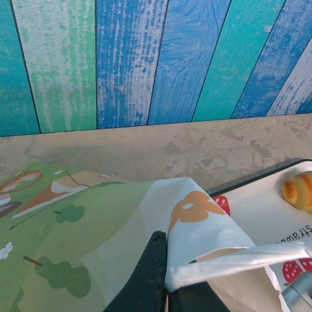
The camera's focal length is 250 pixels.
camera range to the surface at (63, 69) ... 37.0 cm.
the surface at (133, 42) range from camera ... 36.8 cm.
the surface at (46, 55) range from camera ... 34.9 cm.
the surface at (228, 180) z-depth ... 41.8 cm.
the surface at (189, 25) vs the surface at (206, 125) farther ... The surface at (206, 125).
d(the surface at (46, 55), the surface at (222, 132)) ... 32.9 cm.
